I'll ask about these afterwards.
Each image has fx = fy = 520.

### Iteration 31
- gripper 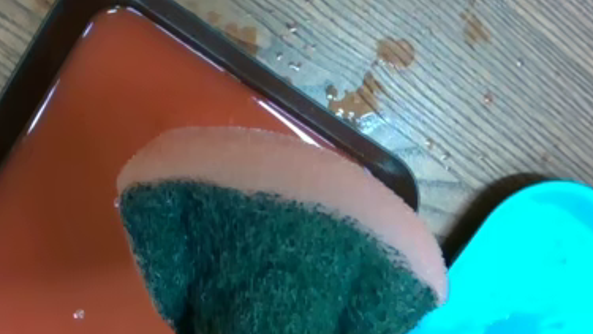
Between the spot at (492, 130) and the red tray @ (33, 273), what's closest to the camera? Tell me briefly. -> Going with the red tray @ (33, 273).
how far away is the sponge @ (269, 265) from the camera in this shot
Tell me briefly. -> I'd estimate 7.6 centimeters.
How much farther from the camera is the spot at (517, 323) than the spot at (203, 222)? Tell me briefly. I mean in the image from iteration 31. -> Approximately 24.0 centimeters.
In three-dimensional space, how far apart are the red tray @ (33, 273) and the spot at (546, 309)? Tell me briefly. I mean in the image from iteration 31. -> It comes to 29.3 centimeters.

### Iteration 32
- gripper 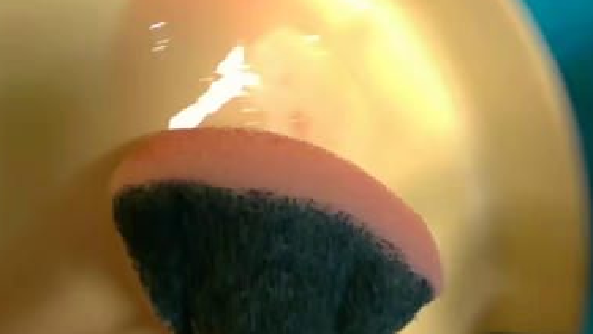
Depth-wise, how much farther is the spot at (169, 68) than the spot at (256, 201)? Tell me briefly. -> About 3.6 centimeters further away.
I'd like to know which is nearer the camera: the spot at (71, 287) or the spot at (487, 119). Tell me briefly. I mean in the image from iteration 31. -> It looks like the spot at (71, 287) is nearer.
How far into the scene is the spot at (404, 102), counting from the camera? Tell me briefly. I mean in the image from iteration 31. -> Roughly 28.9 centimeters.

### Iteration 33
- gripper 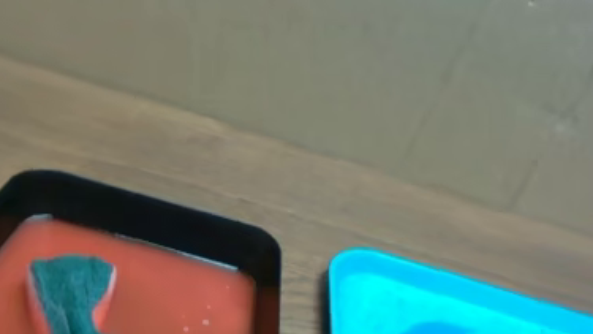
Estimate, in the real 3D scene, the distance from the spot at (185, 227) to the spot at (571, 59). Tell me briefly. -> About 47.6 centimeters apart.
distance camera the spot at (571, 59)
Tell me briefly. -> Its depth is about 60.1 centimeters.
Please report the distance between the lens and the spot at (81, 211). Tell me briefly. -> Somewhere near 35.3 centimeters.
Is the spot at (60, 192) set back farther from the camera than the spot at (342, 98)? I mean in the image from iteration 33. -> No
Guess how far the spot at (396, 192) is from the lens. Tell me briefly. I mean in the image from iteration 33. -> The spot at (396, 192) sits about 61.2 centimeters away.
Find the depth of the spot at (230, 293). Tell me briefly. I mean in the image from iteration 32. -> I'd say 7.1 centimeters.
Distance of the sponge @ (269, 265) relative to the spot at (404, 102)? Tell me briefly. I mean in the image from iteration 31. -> It comes to 22.7 centimeters.
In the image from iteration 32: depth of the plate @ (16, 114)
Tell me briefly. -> About 9.5 centimeters from the camera.
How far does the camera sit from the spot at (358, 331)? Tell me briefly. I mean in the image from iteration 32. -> It's about 7.6 centimeters away.
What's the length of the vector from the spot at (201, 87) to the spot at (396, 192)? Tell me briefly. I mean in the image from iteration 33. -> About 26.2 centimeters, straight-line.
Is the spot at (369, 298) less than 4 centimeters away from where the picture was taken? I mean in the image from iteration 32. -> No
